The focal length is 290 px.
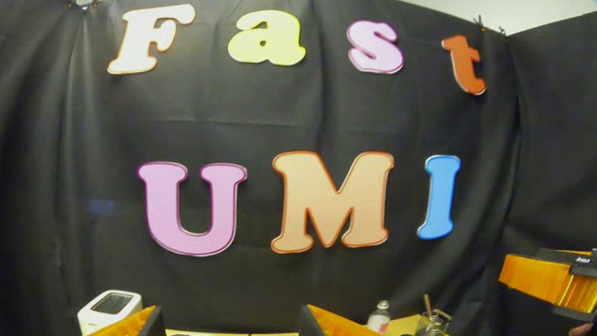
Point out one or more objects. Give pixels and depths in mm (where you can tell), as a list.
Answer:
- small bottle (378,316): 639 mm
- glass jar (432,326)

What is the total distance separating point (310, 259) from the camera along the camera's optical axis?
2.498 feet

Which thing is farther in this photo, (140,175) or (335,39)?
(335,39)

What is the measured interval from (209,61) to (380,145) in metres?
0.55

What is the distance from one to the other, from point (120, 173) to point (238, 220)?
14.62 inches

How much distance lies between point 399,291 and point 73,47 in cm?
144.7

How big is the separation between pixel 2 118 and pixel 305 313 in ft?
2.81

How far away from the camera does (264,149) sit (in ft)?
2.46

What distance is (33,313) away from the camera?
1.603 ft

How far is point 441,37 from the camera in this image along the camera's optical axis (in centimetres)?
85.6

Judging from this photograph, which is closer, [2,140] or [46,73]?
[2,140]

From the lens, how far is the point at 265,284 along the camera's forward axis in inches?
29.57

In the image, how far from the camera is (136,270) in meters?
0.70

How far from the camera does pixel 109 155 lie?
0.69 metres

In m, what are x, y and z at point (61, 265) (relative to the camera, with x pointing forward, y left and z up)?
(0.646, 0.753, -0.364)

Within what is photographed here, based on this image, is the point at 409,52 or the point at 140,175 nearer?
the point at 140,175

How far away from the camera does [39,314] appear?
512 mm

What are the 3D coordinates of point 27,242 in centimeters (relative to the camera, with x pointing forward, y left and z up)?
(52.6, 76.9, -24.4)
